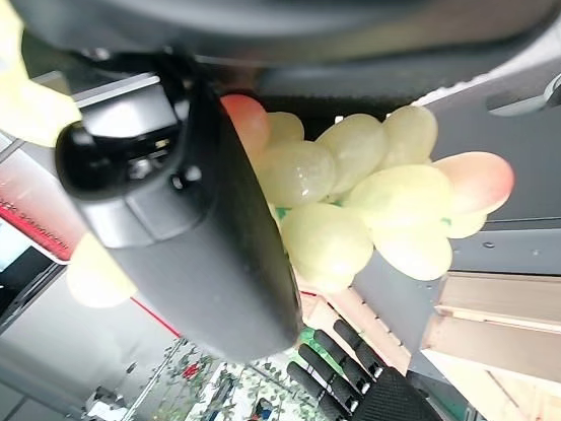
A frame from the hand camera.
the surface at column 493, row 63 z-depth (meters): 0.062
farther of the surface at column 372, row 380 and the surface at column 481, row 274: surface at column 481, row 274
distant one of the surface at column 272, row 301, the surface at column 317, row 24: surface at column 272, row 301
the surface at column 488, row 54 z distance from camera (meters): 0.060
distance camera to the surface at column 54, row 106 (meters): 0.082
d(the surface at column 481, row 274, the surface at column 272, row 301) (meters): 0.474
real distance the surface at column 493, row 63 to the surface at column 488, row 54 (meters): 0.003
